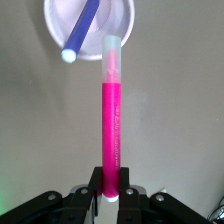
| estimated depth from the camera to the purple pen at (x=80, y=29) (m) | 0.196 |
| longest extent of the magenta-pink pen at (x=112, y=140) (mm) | 128 |
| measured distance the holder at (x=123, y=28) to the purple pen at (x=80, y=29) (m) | 0.051 |
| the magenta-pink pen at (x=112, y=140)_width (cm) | 1.4 |
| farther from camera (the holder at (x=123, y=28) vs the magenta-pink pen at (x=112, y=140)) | holder |
